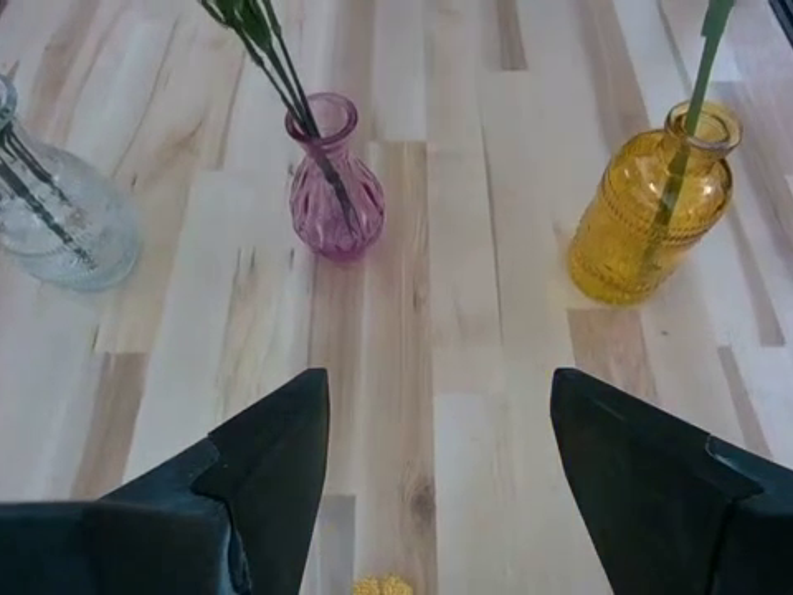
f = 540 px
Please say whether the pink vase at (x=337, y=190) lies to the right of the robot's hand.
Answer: No.
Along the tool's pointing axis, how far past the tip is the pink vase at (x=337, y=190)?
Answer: 218 mm.
